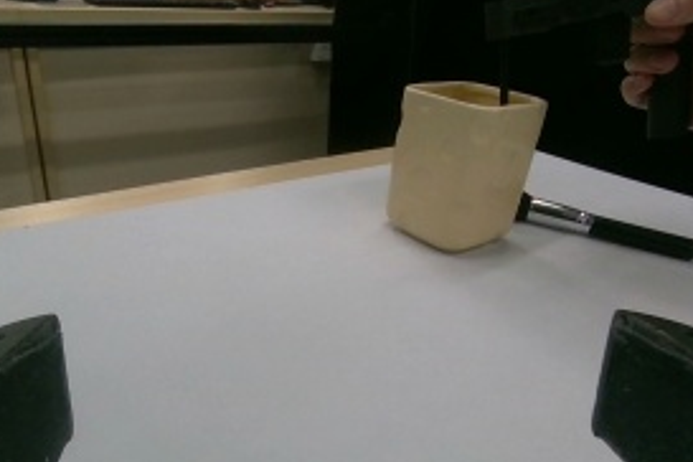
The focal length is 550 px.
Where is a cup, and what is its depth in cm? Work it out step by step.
Location: (465, 138)
Endpoints: (394, 153), (524, 179)
Size in the image = √((524 − 394)² + (179 − 153)²) = 133 px
Physical size ≈ 9.5 cm
Depth = focal length × physical size ÷ size in the image = 550 × 9.5 ÷ 133 = 39.3 cm
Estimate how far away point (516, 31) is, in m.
0.359
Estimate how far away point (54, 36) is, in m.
0.990
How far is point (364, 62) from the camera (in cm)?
136.5
